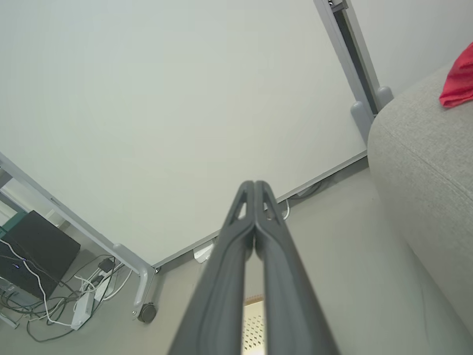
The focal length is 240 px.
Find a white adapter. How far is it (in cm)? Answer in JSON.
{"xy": [84, 306], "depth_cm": 115.3}
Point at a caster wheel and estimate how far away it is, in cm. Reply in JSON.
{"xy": [147, 313], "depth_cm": 84.6}
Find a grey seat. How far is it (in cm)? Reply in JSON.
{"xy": [471, 161], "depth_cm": 23.0}
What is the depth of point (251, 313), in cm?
48.7
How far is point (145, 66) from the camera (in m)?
0.603
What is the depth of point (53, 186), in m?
0.762
